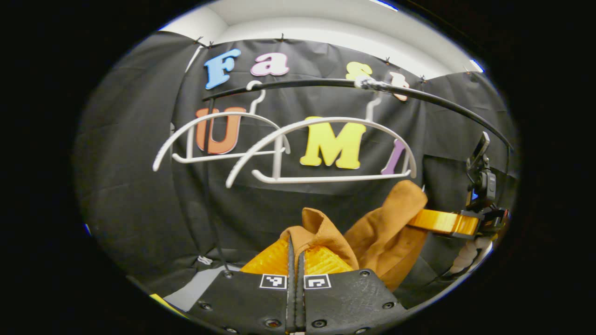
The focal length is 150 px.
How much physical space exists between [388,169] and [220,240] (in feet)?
3.96

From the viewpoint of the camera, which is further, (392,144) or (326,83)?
(392,144)

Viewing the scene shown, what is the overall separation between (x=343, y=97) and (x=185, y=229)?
1.33 m

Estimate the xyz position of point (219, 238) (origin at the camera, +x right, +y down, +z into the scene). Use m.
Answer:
(-0.575, 0.546, 0.842)

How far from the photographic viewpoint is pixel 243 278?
56mm

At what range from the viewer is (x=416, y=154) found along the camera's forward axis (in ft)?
2.39

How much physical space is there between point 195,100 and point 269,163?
626 millimetres

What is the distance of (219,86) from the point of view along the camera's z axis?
24.30 inches

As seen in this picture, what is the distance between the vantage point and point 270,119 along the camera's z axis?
0.70 metres

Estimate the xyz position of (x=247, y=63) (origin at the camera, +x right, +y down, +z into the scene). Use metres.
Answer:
(-0.307, -0.693, 0.595)

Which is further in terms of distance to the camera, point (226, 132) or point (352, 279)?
point (226, 132)

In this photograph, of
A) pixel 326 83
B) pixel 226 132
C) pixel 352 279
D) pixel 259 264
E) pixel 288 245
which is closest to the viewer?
pixel 352 279

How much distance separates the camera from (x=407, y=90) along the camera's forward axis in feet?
0.47

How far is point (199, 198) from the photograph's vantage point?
75.9cm

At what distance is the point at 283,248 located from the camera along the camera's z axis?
0.10 meters

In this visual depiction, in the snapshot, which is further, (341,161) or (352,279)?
(341,161)

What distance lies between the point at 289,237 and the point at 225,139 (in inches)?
28.81

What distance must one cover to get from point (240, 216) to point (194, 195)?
333 millimetres

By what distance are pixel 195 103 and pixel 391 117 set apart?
3.725ft

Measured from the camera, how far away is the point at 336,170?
0.74 metres

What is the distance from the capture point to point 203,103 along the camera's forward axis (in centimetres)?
63.5

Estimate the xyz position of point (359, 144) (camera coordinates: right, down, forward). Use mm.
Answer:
(290, -149, 707)

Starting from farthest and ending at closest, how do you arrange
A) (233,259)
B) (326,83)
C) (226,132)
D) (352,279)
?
(233,259) > (226,132) > (326,83) > (352,279)
